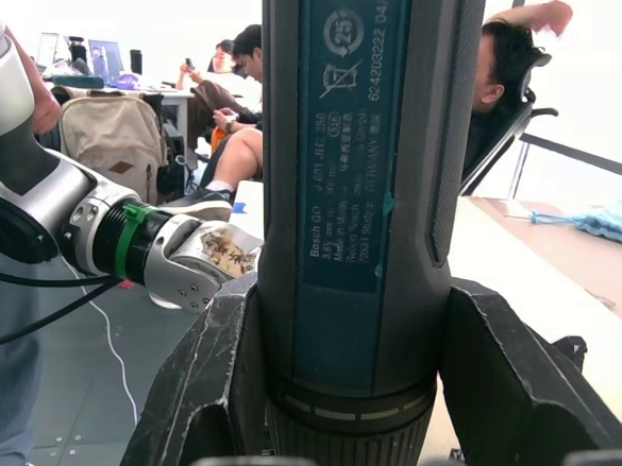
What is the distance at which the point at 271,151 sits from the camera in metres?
0.069

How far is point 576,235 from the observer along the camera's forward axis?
1.995ft

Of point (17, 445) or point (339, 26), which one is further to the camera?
point (17, 445)

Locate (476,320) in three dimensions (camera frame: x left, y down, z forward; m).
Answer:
(-0.028, 0.015, 0.070)

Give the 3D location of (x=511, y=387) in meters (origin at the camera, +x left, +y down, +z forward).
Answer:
(-0.029, 0.022, 0.059)

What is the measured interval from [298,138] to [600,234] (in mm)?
685

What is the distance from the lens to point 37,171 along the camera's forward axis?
0.266 m

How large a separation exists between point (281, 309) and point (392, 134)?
37 millimetres

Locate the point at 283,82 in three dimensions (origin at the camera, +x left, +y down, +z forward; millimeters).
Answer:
(4, -23, 65)

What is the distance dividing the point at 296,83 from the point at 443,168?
0.087 ft

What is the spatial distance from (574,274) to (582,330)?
137 millimetres

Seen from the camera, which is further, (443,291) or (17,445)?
(17,445)

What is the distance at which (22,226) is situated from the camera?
0.260 metres

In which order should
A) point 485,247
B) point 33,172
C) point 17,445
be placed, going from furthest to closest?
1. point 17,445
2. point 485,247
3. point 33,172

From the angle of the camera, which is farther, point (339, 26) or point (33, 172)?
point (33, 172)

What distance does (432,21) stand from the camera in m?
0.059

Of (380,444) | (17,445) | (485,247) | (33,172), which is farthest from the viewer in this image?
(17,445)

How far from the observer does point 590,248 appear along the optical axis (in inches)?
22.04

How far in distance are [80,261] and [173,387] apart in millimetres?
260

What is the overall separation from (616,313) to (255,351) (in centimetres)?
44.8

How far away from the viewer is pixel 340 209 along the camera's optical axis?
0.218 feet

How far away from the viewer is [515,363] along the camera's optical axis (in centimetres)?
6.0

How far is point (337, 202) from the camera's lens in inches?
2.61
